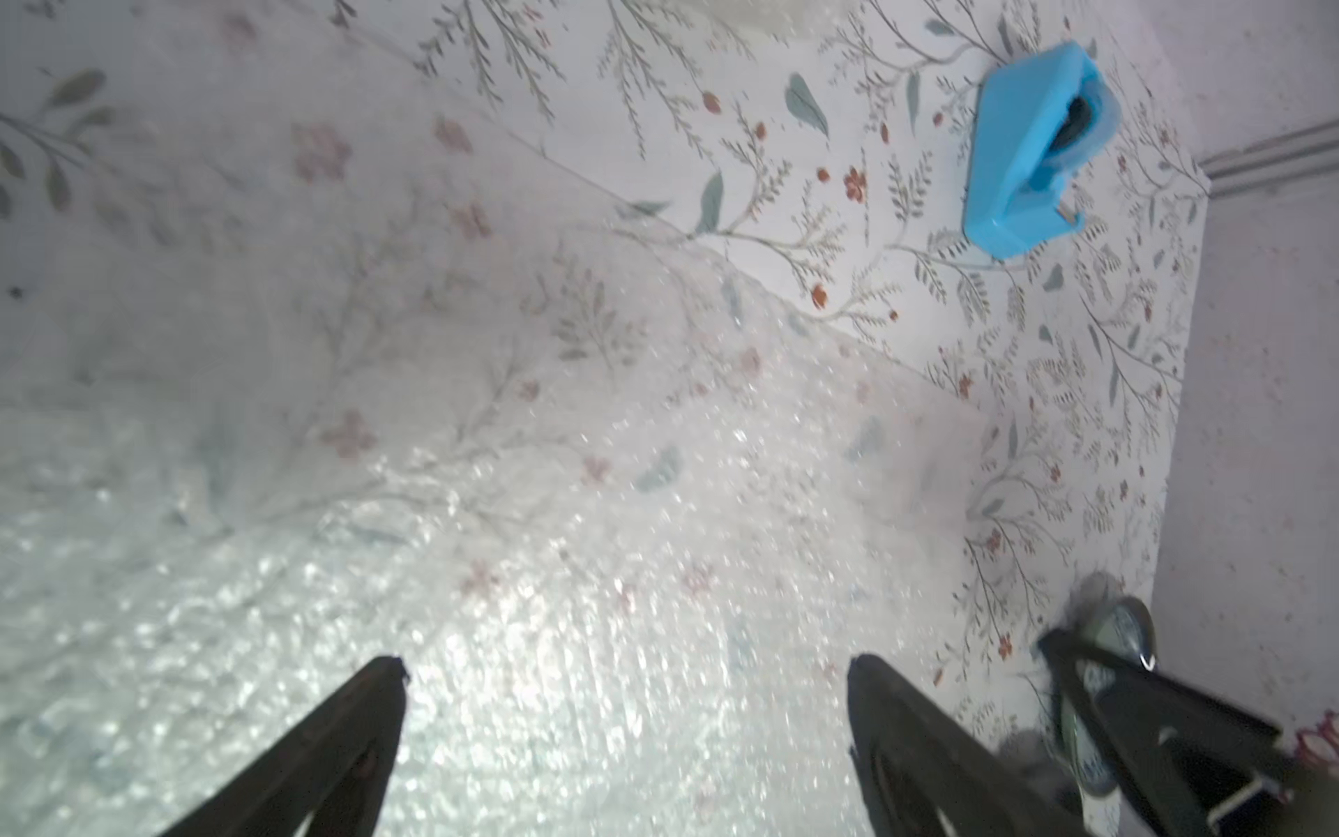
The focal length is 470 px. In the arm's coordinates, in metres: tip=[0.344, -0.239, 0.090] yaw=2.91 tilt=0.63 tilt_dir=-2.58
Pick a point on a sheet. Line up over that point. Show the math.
Sheet: at (507, 542)
Where the gripper would land: (542, 557)
Offset right in the picture: about -0.013 m
Offset up in the picture: about 0.006 m
Picture right, in the arm's axes = (cos(yaw), sin(yaw)) = (cos(2.91), sin(2.91)) = (-0.973, 0.230)
Picture up, in the arm's axes = (-sin(yaw), cos(yaw)) = (-0.230, -0.973)
Move = offset right * picture right + offset up * picture up = -0.013 * (-0.973, 0.230) + 0.006 * (-0.230, -0.973) = (0.011, -0.009) m
New position = tip + move = (0.344, -0.239) + (0.011, -0.009) = (0.355, -0.248) m
Length of the move = sqrt(0.011^2 + (-0.009)^2) = 0.014 m
Lined up before moving (within 0.02 m)? 0.014 < 0.02, so yes
